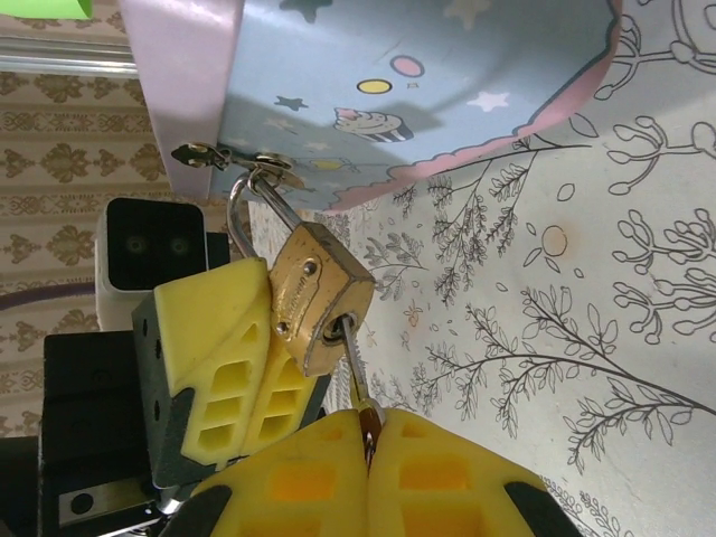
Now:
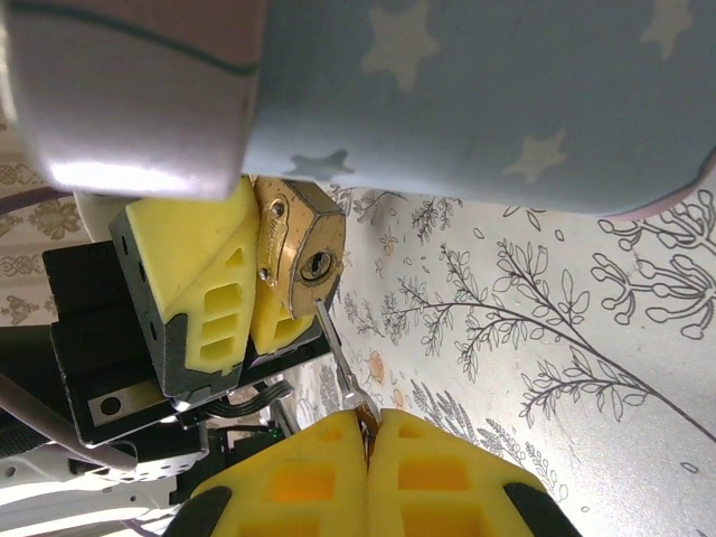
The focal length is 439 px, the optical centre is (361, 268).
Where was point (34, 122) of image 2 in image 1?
moved
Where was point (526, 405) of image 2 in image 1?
[573, 450]
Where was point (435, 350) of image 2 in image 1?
[471, 413]
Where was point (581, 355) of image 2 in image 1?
[619, 384]
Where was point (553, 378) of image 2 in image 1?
[596, 414]
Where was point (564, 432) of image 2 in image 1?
[617, 470]
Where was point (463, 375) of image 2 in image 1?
[503, 432]
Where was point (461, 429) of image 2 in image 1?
hidden
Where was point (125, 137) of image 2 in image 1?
moved
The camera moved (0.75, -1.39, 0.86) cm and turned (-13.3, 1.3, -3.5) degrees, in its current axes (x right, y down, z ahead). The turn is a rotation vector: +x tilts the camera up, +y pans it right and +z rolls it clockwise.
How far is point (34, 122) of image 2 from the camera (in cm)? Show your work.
Same point in image 1: it moved, so can't triangulate
Estimated depth ≈ 3.8 cm
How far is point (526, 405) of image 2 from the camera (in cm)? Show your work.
Same point in image 1: (573, 450)
Lens distortion: small
With the camera's turn undone = (573, 450) rotated by (13.3, -1.3, 3.5) degrees = (540, 349)
Parallax in y = 349 - 405 = -56 px
Pixels from centre = 349 - 268 = 81 px
Depth = (focal length × move down - pixels from centre × move ahead) / parallax = (439 × (-1.39) - 81 × 0.86) / (-56) = (-610.21 - 69.66) / (-56) = -679.87 / (-56) = 12.1 cm
